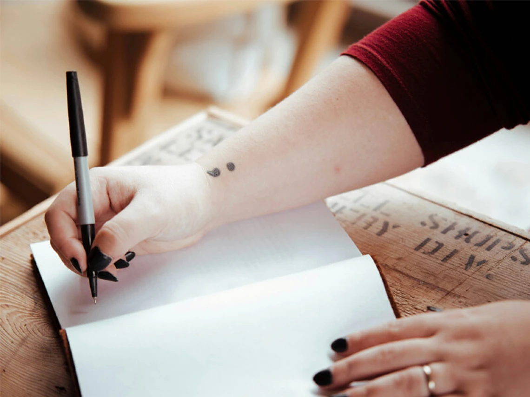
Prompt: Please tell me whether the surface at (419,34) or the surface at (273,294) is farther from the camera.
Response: the surface at (419,34)

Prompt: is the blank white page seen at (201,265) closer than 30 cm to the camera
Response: no

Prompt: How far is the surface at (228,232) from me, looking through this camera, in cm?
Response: 45 cm

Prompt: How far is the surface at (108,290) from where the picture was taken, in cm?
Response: 40 cm

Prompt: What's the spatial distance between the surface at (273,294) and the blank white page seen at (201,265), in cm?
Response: 6 cm

